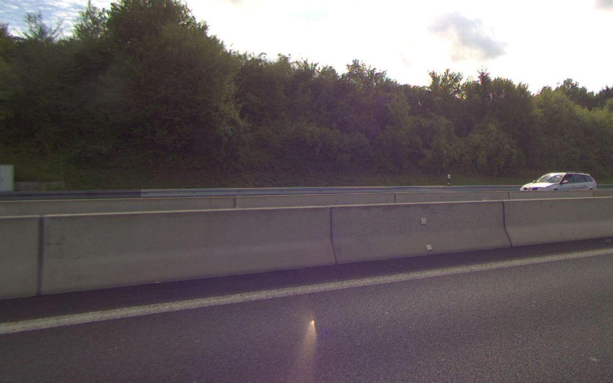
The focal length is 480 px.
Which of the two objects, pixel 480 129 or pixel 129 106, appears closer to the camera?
pixel 129 106

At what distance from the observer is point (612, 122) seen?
148ft

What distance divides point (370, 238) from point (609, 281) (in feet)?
10.8

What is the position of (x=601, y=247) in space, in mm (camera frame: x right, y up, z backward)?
(5244, -961, -8004)

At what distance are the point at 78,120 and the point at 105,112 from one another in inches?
58.6

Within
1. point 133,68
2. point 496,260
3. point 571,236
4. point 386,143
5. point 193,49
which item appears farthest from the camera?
point 386,143

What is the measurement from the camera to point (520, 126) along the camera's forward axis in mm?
38947

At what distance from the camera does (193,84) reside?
2678 centimetres

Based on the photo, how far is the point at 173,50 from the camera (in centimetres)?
2485

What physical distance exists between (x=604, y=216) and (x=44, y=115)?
25829 millimetres

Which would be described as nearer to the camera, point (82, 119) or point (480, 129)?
point (82, 119)

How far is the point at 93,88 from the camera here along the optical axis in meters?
28.2

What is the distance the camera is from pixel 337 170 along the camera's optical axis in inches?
1173

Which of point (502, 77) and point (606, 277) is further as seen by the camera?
point (502, 77)

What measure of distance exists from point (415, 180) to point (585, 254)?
78.7ft

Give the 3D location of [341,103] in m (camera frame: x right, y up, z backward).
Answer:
(2.47, 5.92, -32.82)

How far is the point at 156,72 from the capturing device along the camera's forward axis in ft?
83.1

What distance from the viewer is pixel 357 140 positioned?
30.9m

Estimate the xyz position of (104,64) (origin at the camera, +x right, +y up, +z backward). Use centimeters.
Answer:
(-1097, 671, -2732)

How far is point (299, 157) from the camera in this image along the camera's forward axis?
29.5m

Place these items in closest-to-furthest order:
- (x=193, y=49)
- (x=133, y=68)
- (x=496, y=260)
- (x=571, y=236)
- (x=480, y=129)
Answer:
(x=496, y=260) → (x=571, y=236) → (x=133, y=68) → (x=193, y=49) → (x=480, y=129)

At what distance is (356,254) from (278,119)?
25780 mm

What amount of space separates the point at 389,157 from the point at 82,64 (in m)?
19.2
